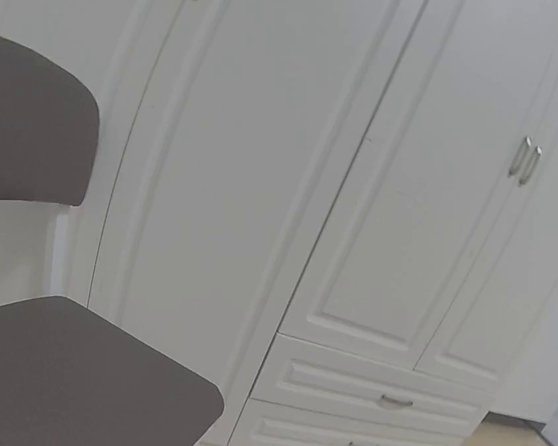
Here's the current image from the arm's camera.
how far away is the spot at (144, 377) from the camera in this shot Roughly 40.5 centimeters from the viewpoint.
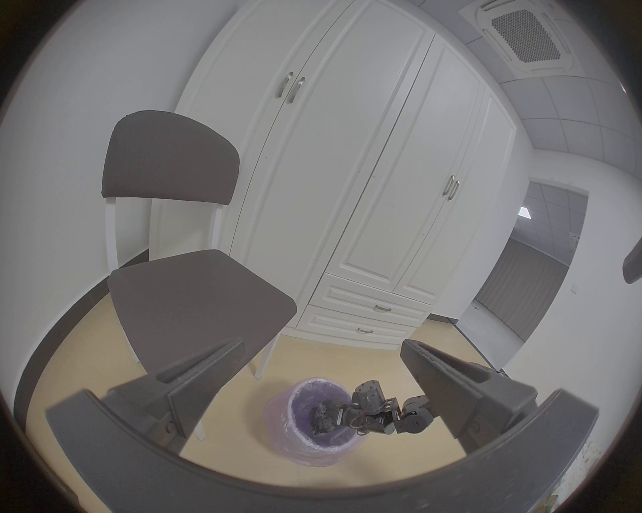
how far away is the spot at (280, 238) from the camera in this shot Roughly 66.6 centimeters from the viewpoint.
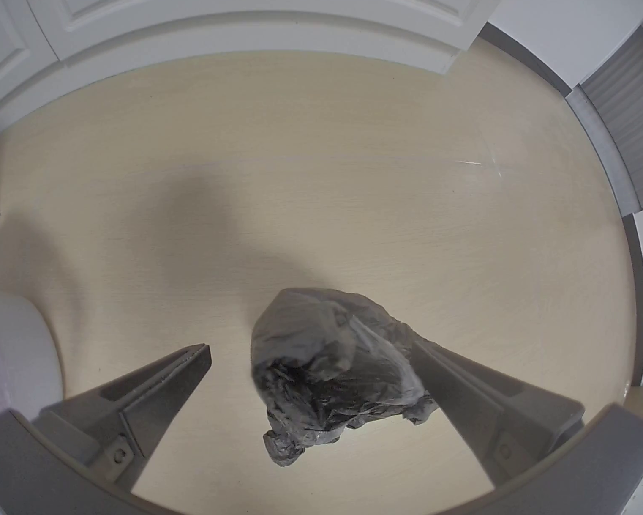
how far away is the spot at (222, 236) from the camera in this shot Roughly 21.4 centimeters from the viewpoint.
